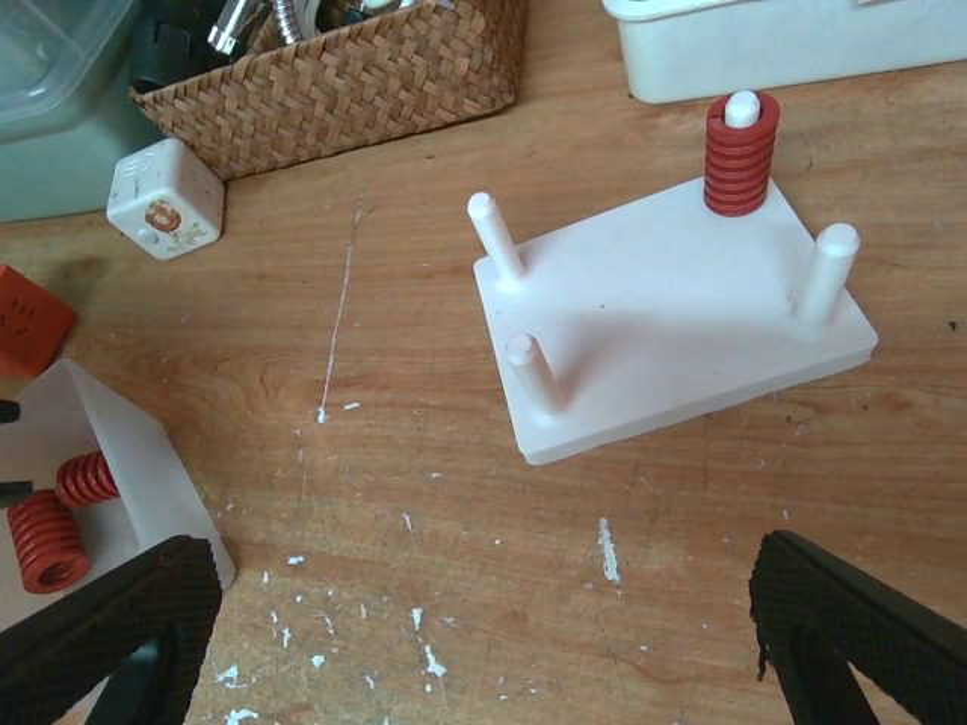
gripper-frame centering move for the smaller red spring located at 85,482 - Left 22 cm, then down 13 cm.
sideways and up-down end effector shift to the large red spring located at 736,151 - Right 11 cm, then up 4 cm.
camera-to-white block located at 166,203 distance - 40 cm.
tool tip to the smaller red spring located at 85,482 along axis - 18 cm.
